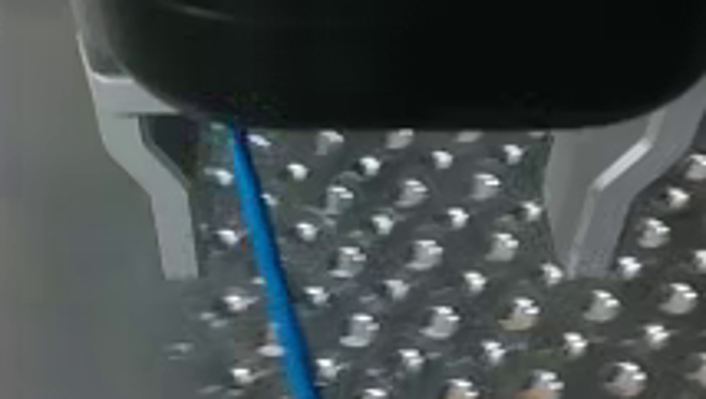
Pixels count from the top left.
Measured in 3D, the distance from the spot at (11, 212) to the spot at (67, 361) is 0.05 m.
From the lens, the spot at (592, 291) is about 0.25 m away.
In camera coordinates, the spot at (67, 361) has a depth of 0.23 m.
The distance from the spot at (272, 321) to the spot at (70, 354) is 0.05 m.
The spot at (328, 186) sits 0.27 m from the camera.
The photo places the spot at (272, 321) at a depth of 0.24 m.
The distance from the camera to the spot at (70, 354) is 0.23 m.
